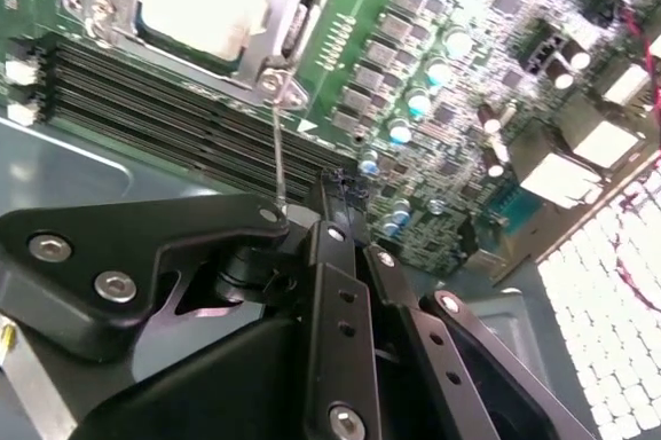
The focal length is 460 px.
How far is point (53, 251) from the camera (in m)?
0.07
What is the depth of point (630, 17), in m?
0.14
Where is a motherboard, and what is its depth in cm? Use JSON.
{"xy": [467, 85], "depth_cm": 17.9}
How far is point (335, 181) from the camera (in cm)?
15.8
